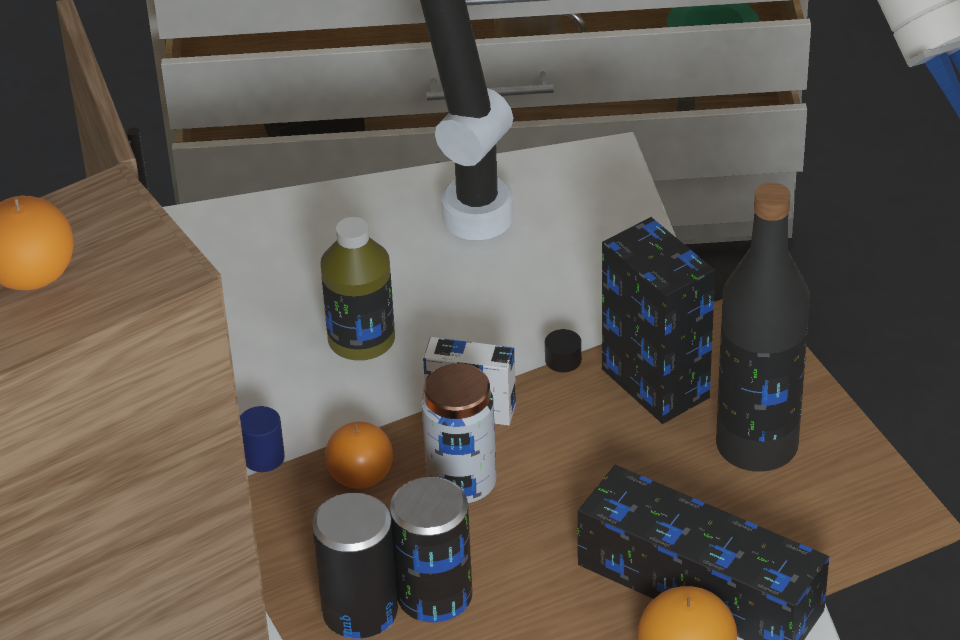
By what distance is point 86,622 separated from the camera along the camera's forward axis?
6.904ft

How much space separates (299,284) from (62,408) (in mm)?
662

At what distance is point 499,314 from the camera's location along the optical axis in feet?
8.360

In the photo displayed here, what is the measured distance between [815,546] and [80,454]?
2.271ft

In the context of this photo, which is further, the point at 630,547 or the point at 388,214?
the point at 388,214

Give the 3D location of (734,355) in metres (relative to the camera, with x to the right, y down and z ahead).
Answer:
(0.224, 0.031, 2.299)

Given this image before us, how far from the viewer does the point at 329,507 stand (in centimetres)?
220.2

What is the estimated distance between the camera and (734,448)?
237.5 cm

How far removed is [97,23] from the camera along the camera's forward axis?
13.237ft

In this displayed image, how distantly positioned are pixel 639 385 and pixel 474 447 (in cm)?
20.3

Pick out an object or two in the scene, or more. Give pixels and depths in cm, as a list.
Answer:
- bottle (357, 293): 244.7 cm
- can (355, 565): 218.4 cm

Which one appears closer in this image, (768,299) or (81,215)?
(81,215)

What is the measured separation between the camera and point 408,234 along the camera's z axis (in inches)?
103.84

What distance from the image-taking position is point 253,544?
2165mm

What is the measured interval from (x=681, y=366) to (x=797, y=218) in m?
1.299

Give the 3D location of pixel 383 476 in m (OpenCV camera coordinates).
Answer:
(-0.087, 0.142, 2.367)

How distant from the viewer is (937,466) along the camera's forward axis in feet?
10.837

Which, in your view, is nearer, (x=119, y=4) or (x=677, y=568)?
(x=677, y=568)
